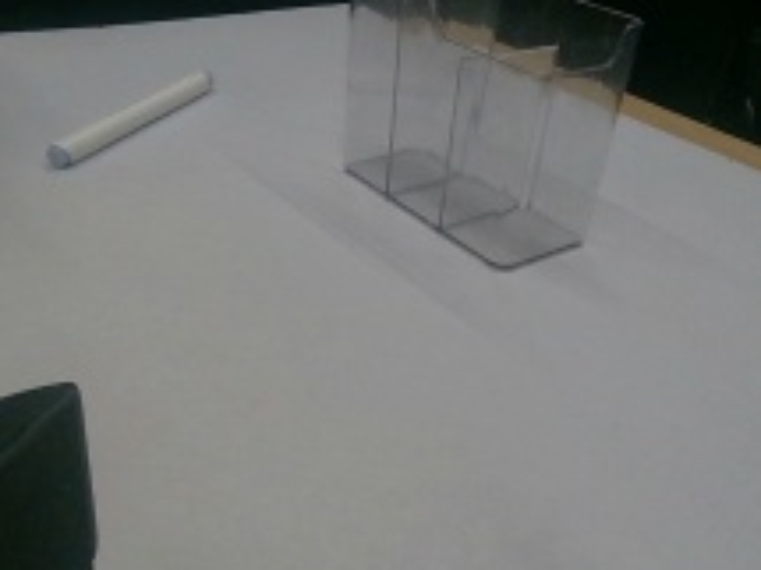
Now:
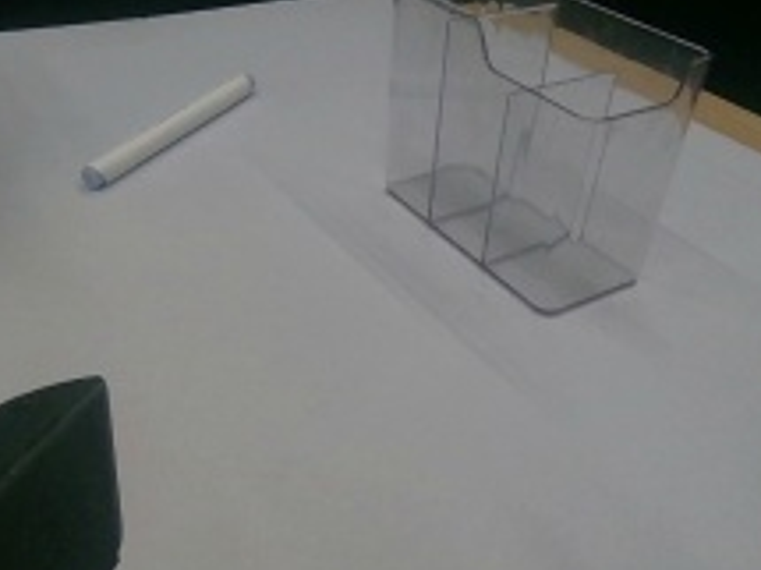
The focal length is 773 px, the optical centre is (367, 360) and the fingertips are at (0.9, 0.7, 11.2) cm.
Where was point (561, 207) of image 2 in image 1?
[509, 181]
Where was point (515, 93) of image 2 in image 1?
[465, 60]
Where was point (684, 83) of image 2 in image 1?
[618, 50]
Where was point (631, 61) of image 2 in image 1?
[569, 36]
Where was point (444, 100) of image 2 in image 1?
[398, 78]
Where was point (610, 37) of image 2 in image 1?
[549, 16]
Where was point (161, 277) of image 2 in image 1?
[131, 242]
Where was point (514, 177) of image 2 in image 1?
[466, 154]
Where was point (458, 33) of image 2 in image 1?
[409, 10]
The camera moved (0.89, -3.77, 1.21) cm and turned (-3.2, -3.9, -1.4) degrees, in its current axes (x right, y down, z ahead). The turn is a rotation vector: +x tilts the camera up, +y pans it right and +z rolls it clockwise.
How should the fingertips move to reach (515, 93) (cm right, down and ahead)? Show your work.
Same point in image 1: (465, 60)
Lens distortion: small
Without the rotation = (465, 60) rotated by (3.2, 3.9, 1.4) degrees = (530, 9)
Parallax in y = 9 − 93 = -84 px
Pixels from centre = 9 − 360 = -351 px
Depth = (focal length × move down − pixels from centre × move ahead) ÷ parallax = (773 × (-3.77) − (-351) × 1.21) ÷ (-84) = (-2914.21 − (-424.71)) ÷ (-84) = -2489.5 ÷ (-84) = 29.6 cm
Right of the camera = (x − centre x) × depth ÷ focal length = (515 − 367) × 29.6 ÷ 773 = 5.7 cm
Down from the camera = (y − centre y) × depth ÷ focal length = (93 − 360) × 29.6 ÷ 773 = -10.2 cm
Offset = (right, down, depth) − fingertips = (5.7, -10.2, 29.6) − (0.9, 0.7, 11.2) = (4.8, -10.9, 18.4) cm
Is that point where the fingertips would close? no
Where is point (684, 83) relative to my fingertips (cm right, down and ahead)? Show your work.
Same point in image 1: (618, 50)
Lens distortion: small
Without the rotation = (618, 50) rotated by (3.2, 3.9, 1.4) degrees = (693, -3)
Parallax in y = -3 − 83 = -86 px
Pixels from centre = -3 − 360 = -363 px
Depth = (focal length × move down − pixels from centre × move ahead) ÷ parallax = (773 × (-3.77) − (-363) × 1.21) ÷ (-86) = (-2914.21 − (-439.23)) ÷ (-86) = -2474.98 ÷ (-86) = 28.8 cm
Right of the camera ≈ 11.9 cm
Down from the camera ≈ -10.4 cm
Offset = (right, down, depth) − fingertips = (11.9, -10.4, 28.8) − (0.9, 0.7, 11.2) = (11.0, -11.1, 17.6) cm
Is that point where the fingertips would close? no
